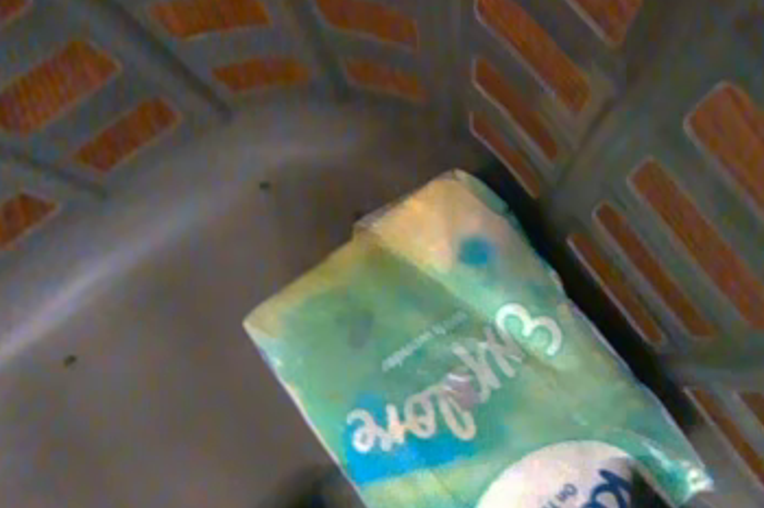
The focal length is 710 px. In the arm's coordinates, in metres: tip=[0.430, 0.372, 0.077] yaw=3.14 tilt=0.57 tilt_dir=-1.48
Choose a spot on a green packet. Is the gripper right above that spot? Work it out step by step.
Green packet: at (483, 417)
Spot straight below the gripper: (492, 433)
Gap right in the picture ≈ -0.002 m
Gap up in the picture ≈ 0.003 m
Picture right, in the arm's axes = (cos(yaw), sin(yaw)) = (cos(3.14), sin(3.14)) = (-1.000, 0.002)
Picture up, in the arm's axes = (-sin(yaw), cos(yaw)) = (-0.002, -1.000)
Move = gap right × picture right + gap up × picture up = -0.002 × (-1.000, 0.002) + 0.003 × (-0.002, -1.000) = (0.002, -0.003) m
New position = tip + move = (0.430, 0.372) + (0.002, -0.003) = (0.432, 0.369) m
Distance to move = √(0.002² + (-0.003)²) = 0.004 m
Lined up (within 0.02 m)? 0.004 < 0.02, so yes
